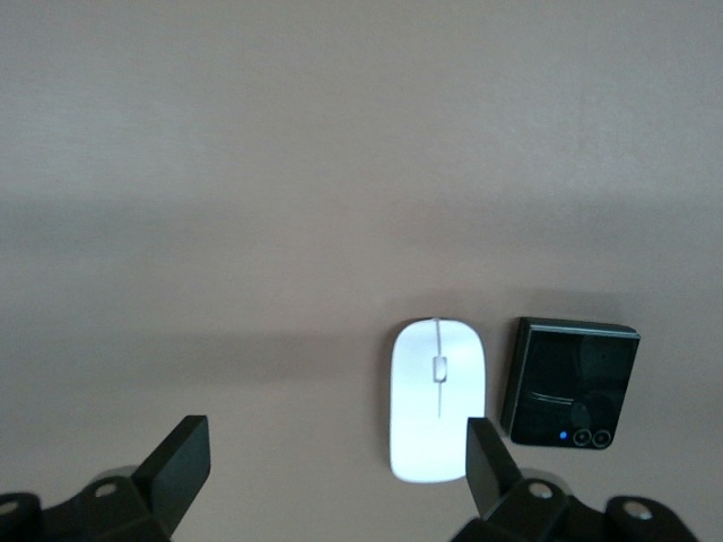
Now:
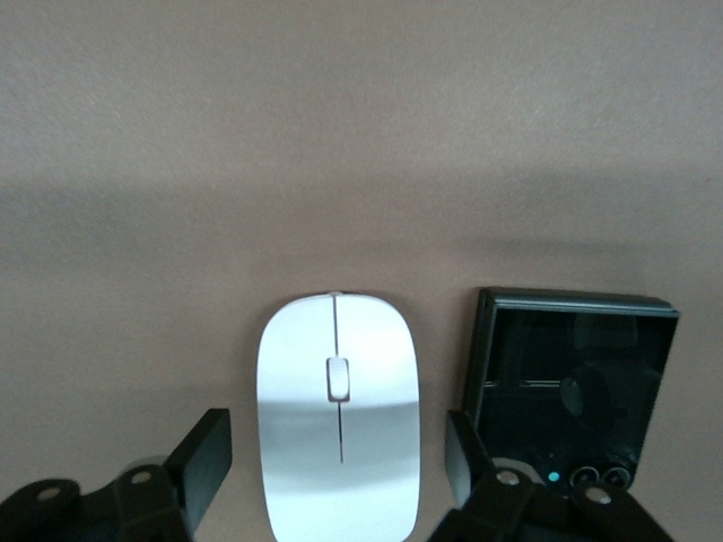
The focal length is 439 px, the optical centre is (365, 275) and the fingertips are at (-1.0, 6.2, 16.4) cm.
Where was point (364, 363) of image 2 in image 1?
[455, 360]
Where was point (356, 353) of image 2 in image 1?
[450, 355]
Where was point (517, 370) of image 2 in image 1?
[541, 377]
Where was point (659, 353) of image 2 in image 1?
[627, 362]
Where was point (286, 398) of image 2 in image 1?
[409, 379]
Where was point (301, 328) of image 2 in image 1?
[418, 338]
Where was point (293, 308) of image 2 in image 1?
[413, 327]
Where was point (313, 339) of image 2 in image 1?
[425, 345]
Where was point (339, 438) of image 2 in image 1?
[439, 403]
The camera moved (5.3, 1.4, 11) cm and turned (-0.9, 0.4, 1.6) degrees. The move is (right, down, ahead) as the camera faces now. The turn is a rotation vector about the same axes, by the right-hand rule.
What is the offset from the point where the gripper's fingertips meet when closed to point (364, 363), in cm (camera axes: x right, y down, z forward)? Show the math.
Match in image 1: (455, 360)
Lens distortion: small
Without the rotation = (455, 360) rotated by (0.9, -0.4, -1.6) degrees = (454, 350)
Disparity in x = 454 − 364 = 90 px
Pixels from centre = 454 − 365 = 89 px
Depth = (focal length × move right − pixels from centre × move ahead) / disparity = (439 × 5.3 − 89 × 11) / 90 = (2326.7 − 979) / 90 = 1347.7 / 90 = 15.0 cm
Right of the camera = (x − centre x) × depth / focal length = (364 − 365) × 15.0 / 439 = 0.0 cm
Down from the camera = (y − centre y) × depth / focal length = (363 − 275) × 15.0 / 439 = 3.0 cm
Offset = (right, down, depth) − fingertips = (0.0, 3.0, 15.0) − (-1.0, 6.2, 16.4) = (1.0, -3.2, -1.4) cm
Between the fingers? no
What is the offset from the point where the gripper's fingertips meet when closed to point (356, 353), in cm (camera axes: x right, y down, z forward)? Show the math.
Match in image 1: (450, 355)
Lens distortion: small
Without the rotation = (450, 355) rotated by (0.9, -0.4, -1.6) degrees = (449, 345)
Disparity in x = 449 − 356 = 93 px
Pixels from centre = 449 − 365 = 84 px
Depth = (focal length × move right − pixels from centre × move ahead) / disparity = (439 × 5.3 − 84 × 11) / 93 = (2326.7 − 924) / 93 = 1402.7 / 93 = 15.1 cm
Right of the camera = (x − centre x) × depth / focal length = (356 − 365) × 15.1 / 439 = -0.3 cm
Down from the camera = (y − centre y) × depth / focal length = (353 − 275) × 15.1 / 439 = 2.7 cm
Offset = (right, down, depth) − fingertips = (-0.3, 2.7, 15.1) − (-1.0, 6.2, 16.4) = (0.7, -3.5, -1.3) cm
Between the fingers? no
